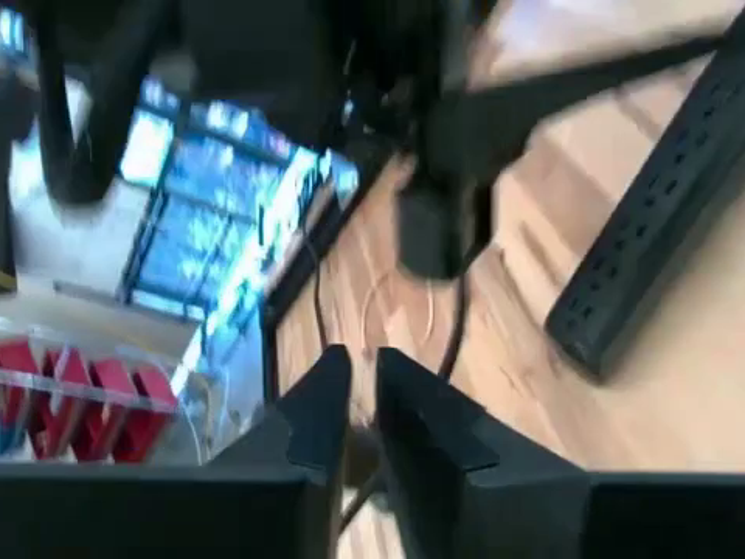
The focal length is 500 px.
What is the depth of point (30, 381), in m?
3.354
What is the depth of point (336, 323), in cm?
74.2
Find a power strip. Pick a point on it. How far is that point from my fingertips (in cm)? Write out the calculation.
Where the fingertips would meet: at (365, 373), depth ≈ 11.0 cm
Power strip: at (739, 107), depth ≈ 28.1 cm
Ahead = object depth − fingertip depth = 28.1 − 11.0 = 17.1 cm
Right of the fingertips ≈ 22.8 cm
Down from the fingertips ≈ -11.9 cm
Distance = √(ahead² + right² + down²) = √(17.1² + 22.8² + (-11.9)²) = 30.9 cm
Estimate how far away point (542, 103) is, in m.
0.154
